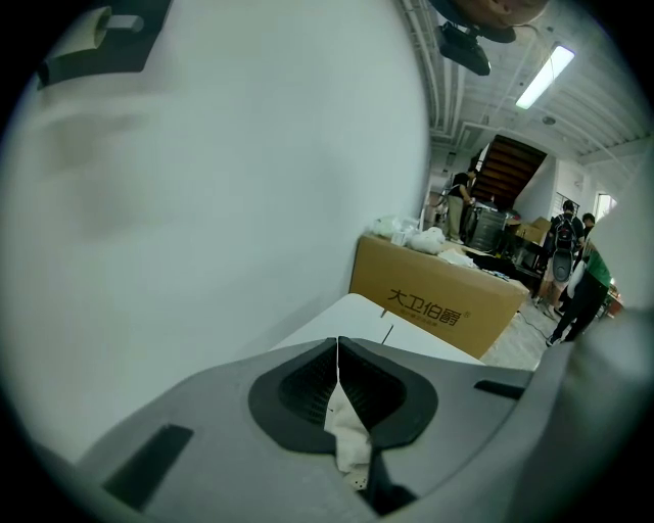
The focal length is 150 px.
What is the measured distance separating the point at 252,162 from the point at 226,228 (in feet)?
0.42

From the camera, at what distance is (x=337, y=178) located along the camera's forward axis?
46.4 centimetres

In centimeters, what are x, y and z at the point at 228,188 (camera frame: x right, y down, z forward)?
(-17.5, -12.5, 22.4)

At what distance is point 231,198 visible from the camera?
0.24 meters

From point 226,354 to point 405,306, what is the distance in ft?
2.34

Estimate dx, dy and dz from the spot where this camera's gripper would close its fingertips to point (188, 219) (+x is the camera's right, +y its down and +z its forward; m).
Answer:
(-0.229, -0.119, 0.077)

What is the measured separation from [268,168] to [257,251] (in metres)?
0.18

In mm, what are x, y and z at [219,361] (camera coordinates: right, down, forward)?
(-278, 253, 297)

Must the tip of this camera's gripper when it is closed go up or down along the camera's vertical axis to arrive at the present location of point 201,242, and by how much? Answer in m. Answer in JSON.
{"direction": "up", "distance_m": 0.084}

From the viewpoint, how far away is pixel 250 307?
0.35m

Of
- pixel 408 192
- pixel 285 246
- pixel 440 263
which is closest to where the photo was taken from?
pixel 285 246

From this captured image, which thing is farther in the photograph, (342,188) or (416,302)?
(416,302)

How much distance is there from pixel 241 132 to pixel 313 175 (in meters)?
0.21

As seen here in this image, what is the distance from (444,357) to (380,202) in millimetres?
820

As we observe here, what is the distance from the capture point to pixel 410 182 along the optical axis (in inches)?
59.27

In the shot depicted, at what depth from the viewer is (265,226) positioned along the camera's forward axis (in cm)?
32.0

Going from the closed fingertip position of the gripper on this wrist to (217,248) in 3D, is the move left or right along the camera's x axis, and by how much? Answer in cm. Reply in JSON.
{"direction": "left", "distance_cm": 21.4}

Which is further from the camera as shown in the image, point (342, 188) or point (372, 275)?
point (372, 275)

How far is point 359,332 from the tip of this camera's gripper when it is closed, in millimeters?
324

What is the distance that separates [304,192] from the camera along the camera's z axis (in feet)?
1.23

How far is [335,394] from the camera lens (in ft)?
0.79

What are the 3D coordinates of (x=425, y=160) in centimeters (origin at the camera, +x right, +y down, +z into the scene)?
(175.8, -184.2, 228.1)

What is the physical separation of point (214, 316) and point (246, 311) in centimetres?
8.2

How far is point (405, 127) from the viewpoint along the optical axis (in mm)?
882

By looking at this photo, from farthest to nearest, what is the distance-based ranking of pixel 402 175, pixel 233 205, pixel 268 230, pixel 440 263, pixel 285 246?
pixel 402 175, pixel 440 263, pixel 285 246, pixel 268 230, pixel 233 205

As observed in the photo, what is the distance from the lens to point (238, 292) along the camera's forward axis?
31.1 cm

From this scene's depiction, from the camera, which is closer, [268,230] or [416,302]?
[268,230]
